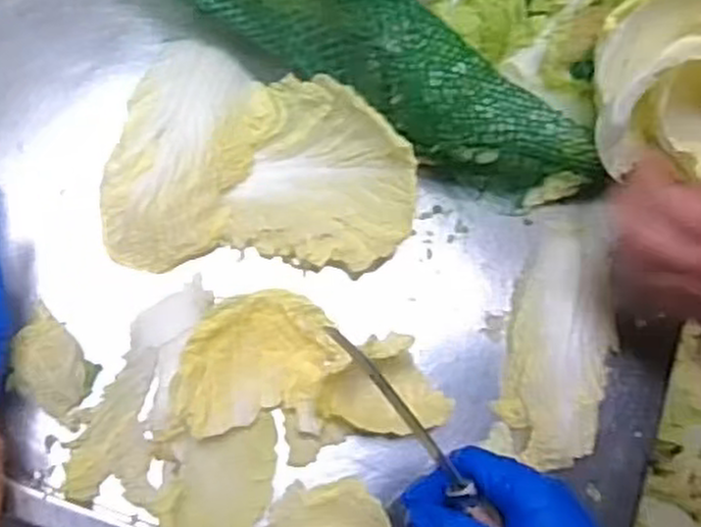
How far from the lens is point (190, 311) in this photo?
1.846 feet

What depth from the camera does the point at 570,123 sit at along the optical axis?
1.902 feet

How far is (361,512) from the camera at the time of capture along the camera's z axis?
53.5 cm

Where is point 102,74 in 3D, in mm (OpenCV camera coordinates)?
(-200, -153, 607)

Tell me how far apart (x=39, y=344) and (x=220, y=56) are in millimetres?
253

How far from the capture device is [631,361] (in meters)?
0.60

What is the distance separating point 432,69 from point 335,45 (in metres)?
0.07

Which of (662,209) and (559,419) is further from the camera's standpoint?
(559,419)

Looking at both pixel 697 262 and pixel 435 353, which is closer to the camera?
pixel 697 262

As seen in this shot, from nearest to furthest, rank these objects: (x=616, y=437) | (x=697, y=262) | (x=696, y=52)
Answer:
(x=697, y=262) < (x=696, y=52) < (x=616, y=437)

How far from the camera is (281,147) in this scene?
1.945ft

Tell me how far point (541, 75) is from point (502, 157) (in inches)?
2.70

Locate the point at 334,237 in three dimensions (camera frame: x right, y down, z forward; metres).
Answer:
(-0.013, -0.019, 0.568)

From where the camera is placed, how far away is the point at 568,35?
0.58m

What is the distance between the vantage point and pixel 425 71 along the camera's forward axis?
54.3 centimetres

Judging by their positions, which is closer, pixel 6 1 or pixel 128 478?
pixel 128 478

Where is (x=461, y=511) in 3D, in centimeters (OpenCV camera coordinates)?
(5.7, 13.2, 42.3)

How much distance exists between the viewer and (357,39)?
1.773 ft

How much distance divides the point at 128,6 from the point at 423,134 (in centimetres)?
26.2

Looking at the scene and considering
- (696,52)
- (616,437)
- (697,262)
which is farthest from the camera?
(616,437)

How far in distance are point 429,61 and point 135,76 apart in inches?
9.21

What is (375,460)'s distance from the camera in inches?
22.11

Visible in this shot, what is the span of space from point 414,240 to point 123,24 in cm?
29.2
